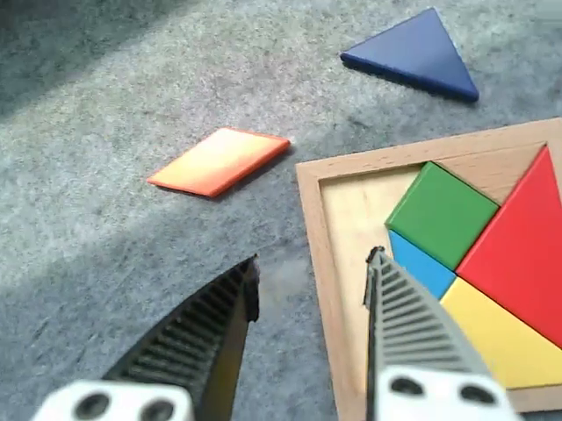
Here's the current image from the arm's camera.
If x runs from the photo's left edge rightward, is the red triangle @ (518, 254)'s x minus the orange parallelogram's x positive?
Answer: yes
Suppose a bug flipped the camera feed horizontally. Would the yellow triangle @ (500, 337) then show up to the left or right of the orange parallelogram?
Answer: left
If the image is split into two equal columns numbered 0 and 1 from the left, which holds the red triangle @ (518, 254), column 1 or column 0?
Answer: column 1
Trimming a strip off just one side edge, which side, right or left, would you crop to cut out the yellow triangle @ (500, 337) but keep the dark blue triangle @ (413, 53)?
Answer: right
